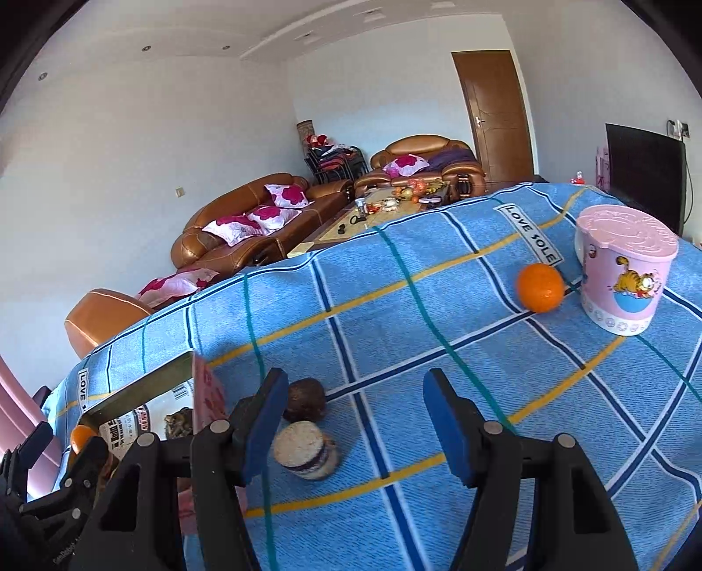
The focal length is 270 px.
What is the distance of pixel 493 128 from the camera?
2.840 metres

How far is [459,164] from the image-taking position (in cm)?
256.2

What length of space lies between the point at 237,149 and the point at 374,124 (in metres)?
1.992

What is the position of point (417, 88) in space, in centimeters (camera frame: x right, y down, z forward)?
(88.8, -299.7, 283.4)

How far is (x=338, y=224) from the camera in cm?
163.1

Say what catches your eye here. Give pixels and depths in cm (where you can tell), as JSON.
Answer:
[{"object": "lone orange", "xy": [541, 288], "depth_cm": 18.7}, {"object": "pink lidded cartoon cup", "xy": [622, 272]}, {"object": "blue plaid cloth", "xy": [395, 307], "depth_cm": 24.1}, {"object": "small pale-topped cake", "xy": [306, 450], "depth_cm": 13.1}, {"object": "dark round fruit", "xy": [306, 400], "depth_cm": 17.0}]

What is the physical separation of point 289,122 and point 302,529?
4450 millimetres

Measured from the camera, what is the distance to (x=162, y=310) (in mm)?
275

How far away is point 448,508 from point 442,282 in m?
0.186

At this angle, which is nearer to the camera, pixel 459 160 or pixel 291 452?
pixel 291 452

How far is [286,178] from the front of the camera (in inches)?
119.06

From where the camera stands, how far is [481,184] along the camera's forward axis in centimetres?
250.7

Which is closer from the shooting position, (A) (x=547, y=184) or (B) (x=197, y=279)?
(A) (x=547, y=184)

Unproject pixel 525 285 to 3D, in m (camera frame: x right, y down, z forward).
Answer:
(0.147, -0.015, 0.197)

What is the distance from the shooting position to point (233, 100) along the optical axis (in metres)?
2.420

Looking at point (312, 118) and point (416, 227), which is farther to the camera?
point (312, 118)

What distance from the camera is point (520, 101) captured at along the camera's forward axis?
2422 mm

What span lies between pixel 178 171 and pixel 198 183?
267mm
